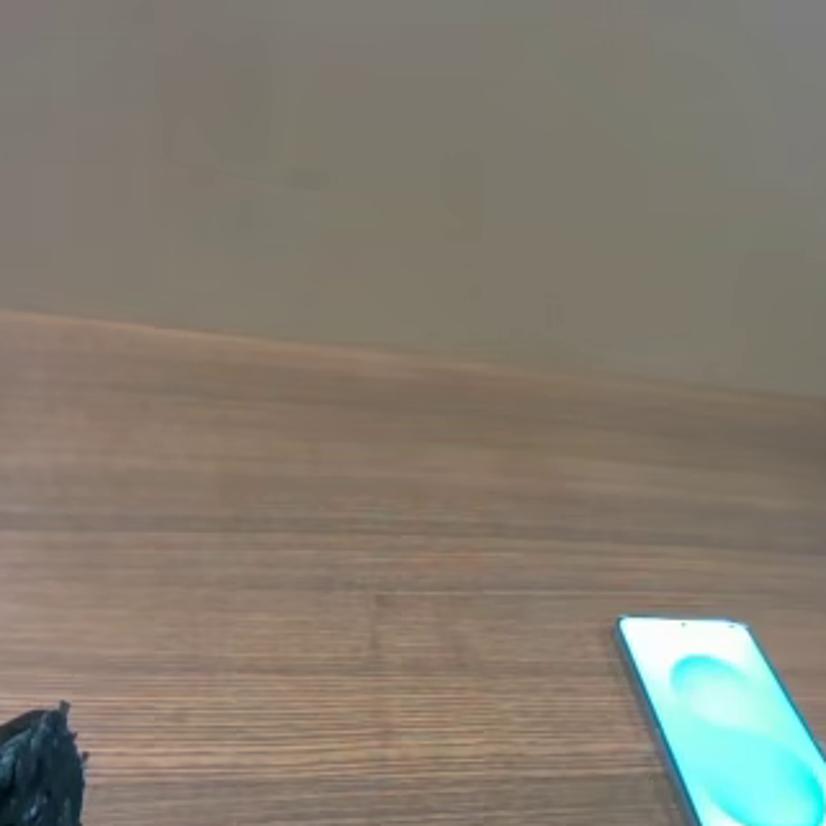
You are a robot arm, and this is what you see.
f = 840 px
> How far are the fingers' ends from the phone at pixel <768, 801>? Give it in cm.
Distance is 27.0 cm.
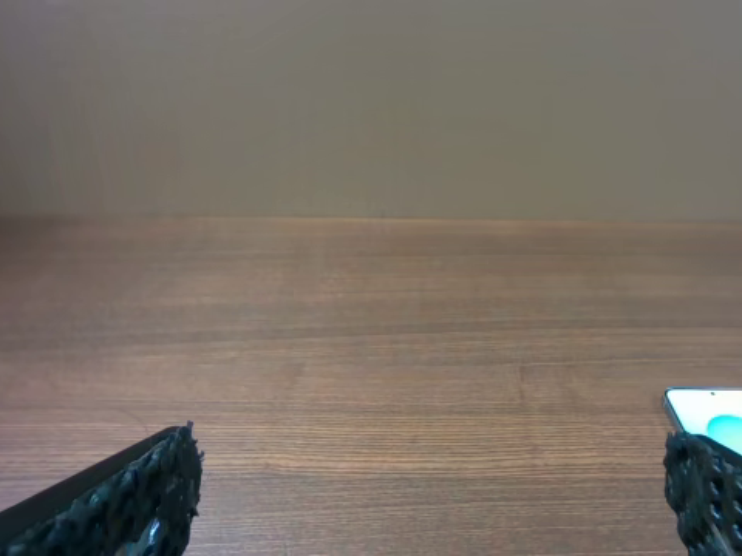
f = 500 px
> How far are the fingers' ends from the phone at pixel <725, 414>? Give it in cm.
Distance is 31.5 cm.
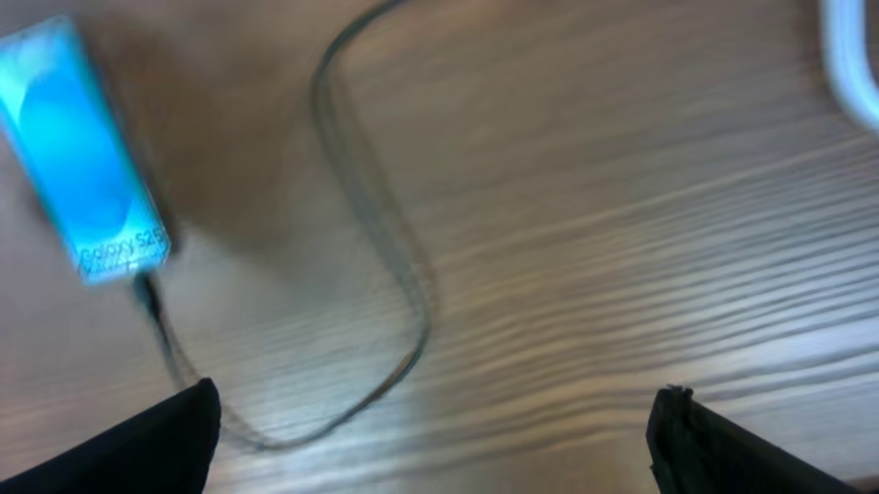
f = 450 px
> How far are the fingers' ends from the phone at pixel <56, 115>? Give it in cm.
Distance is 30.4 cm.
